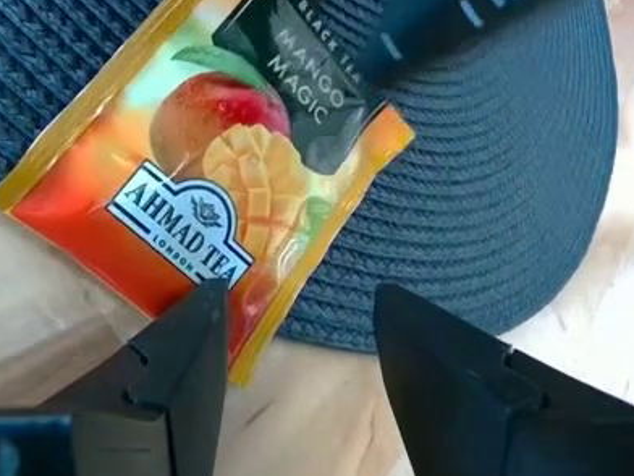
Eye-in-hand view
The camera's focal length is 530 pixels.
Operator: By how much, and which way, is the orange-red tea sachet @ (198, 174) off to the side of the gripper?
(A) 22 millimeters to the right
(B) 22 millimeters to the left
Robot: (B) 22 millimeters to the left
